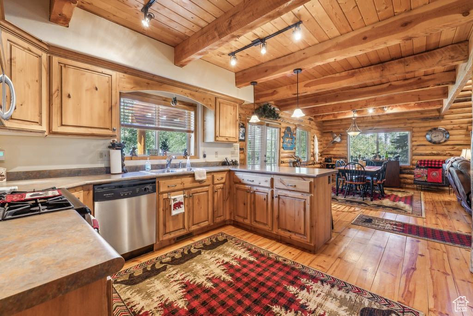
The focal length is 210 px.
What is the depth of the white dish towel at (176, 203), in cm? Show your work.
Opposite edges: (177, 195), (178, 214)
Physical span ~ 23.7 cm
Apparent span = sqrt((178 - 177)**2 + (214 - 195)**2) = 19 px
Depth = focal length * physical span / apparent span = 210 * 23.7 / 19 = 261.9 cm
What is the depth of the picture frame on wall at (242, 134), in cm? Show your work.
Opposite edges: (242, 126), (242, 141)
Physical span ~ 31.8 cm
Apparent span = 141 - 126 = 15 px
Depth = focal length * physical span / apparent span = 210 * 31.8 / 15 = 445.2 cm
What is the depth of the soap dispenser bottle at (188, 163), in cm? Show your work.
Opposite edges: (187, 156), (190, 170)
Physical span ~ 23.5 cm
Apparent span = sqrt((190 - 187)**2 + (170 - 156)**2) = 14 px
Depth = focal length * physical span / apparent span = 210 * 23.5 / 14 = 352.5 cm
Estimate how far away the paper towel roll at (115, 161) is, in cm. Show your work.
Opposite edges: (115, 149), (116, 173)
Physical span ~ 28.4 cm
Apparent span = sqrt((116 - 115)**2 + (173 - 149)**2) = 24 px
Depth = focal length * physical span / apparent span = 210 * 28.4 / 24 = 248.5 cm
